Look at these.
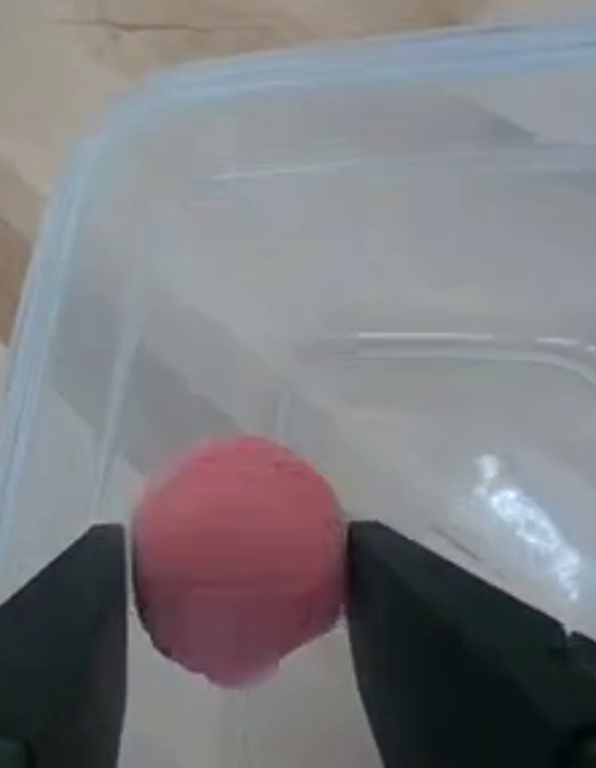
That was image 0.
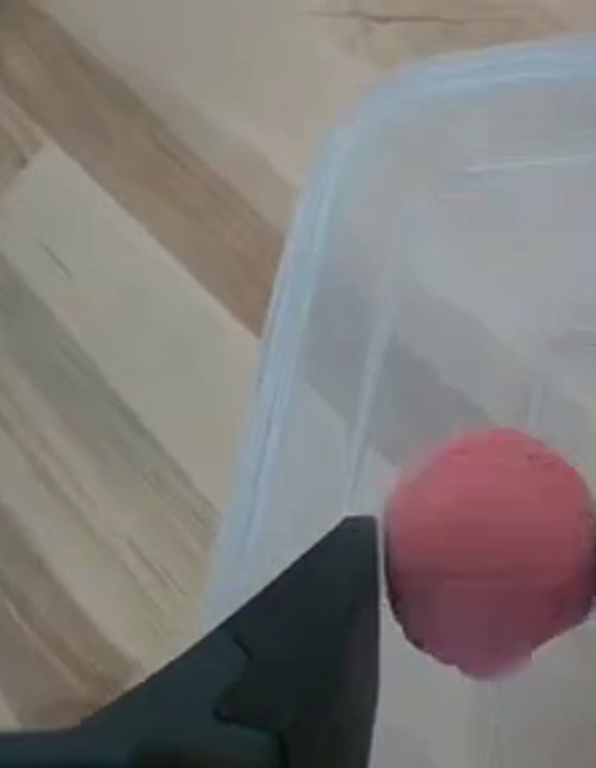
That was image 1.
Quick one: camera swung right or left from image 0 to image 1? left
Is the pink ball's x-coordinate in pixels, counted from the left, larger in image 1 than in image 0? yes
